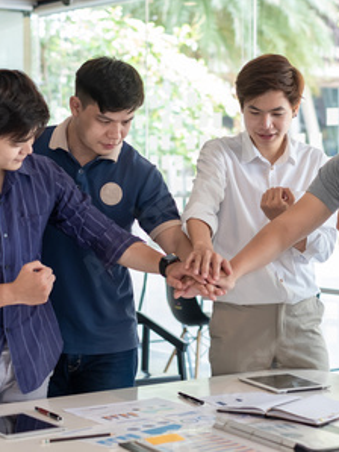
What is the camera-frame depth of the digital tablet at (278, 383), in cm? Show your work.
Edge pixels: (239, 378), (327, 387)
Real size parallel to the image plane: about 24.4 cm
Size in pixels = sqrt((327 - 239)^2 + (387 - 378)^2) = 88 px
Focal length: about 960 px
Distance from the camera = focal length * real size / size in pixels = 960 * 24.4 / 88 = 266.2 cm
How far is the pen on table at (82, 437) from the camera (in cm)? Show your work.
Edge pixels: (44, 441), (111, 434)
Real size parallel to the image plane: about 14.9 cm
Size in pixels = sqrt((111 - 44)^2 + (441 - 434)^2) = 67 px
Distance from the camera = focal length * real size / size in pixels = 960 * 14.9 / 67 = 213.5 cm
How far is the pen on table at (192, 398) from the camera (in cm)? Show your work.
Edge pixels: (177, 392), (204, 404)
Real size parallel to the image plane: about 7.5 cm
Size in pixels = sqrt((204 - 177)^2 + (404 - 392)^2) = 30 px
Distance from the camera = focal length * real size / size in pixels = 960 * 7.5 / 30 = 240.0 cm
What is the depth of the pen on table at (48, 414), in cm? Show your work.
Edge pixels: (34, 407), (62, 419)
Real size parallel to the image plane: about 7.3 cm
Size in pixels = sqrt((62 - 34)^2 + (419 - 407)^2) = 30 px
Distance from the camera = focal length * real size / size in pixels = 960 * 7.3 / 30 = 233.6 cm
